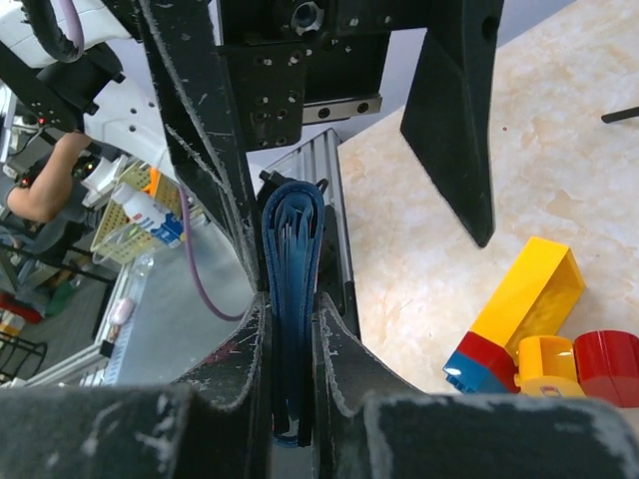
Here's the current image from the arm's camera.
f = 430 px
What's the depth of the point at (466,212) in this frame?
I'd estimate 17.5 cm.

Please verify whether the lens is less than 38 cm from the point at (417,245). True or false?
False

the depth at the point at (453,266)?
Somewhere near 47.0 cm.

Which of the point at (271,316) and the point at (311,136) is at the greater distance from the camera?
The more distant is the point at (311,136).

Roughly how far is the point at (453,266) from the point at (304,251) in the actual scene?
The distance is about 37.0 cm.

